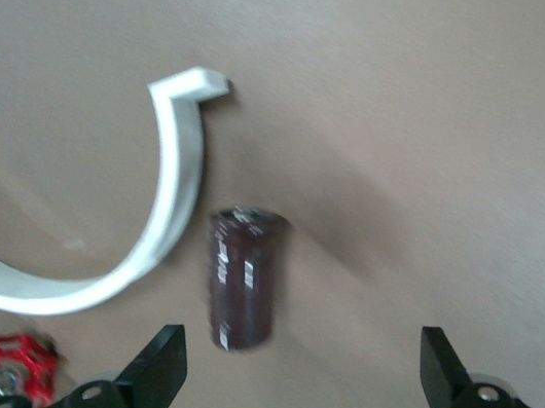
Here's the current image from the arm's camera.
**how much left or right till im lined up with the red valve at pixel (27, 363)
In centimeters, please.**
14.8 centimeters left

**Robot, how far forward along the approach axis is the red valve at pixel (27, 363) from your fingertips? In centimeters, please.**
4.1 centimeters

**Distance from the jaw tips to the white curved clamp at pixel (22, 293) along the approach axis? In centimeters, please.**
3.6 centimeters

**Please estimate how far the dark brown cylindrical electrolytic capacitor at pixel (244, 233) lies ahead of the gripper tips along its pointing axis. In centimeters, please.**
0.8 centimeters

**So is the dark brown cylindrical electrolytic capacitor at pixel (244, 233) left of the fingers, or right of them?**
left

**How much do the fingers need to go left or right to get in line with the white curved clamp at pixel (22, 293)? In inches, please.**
5.7 inches left

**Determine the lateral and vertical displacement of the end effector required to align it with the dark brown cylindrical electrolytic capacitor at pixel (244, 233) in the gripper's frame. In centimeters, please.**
2.5 centimeters left; 4.6 centimeters up

